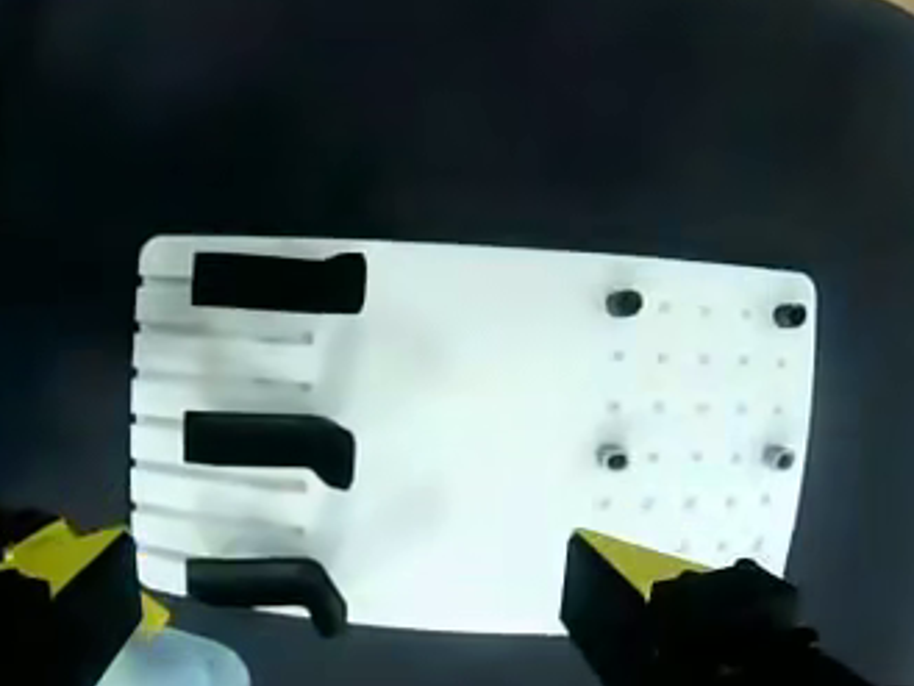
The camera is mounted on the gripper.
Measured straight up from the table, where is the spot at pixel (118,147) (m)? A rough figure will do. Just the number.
0.00

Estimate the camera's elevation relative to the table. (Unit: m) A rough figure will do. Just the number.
0.23

